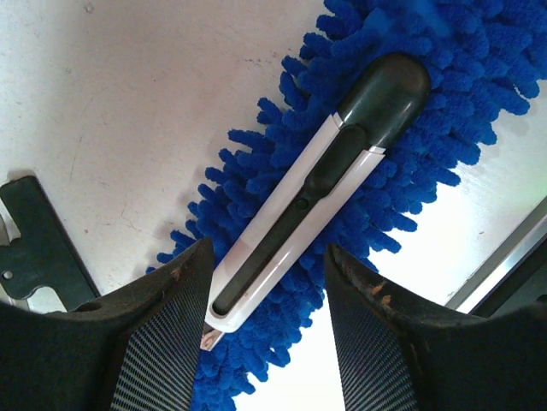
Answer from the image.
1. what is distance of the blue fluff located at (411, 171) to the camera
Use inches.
5.4 inches.
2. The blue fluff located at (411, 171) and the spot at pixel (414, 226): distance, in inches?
1.2 inches.
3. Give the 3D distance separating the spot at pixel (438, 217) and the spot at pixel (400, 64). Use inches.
3.5 inches.
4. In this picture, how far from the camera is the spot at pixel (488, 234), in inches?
7.1 inches.
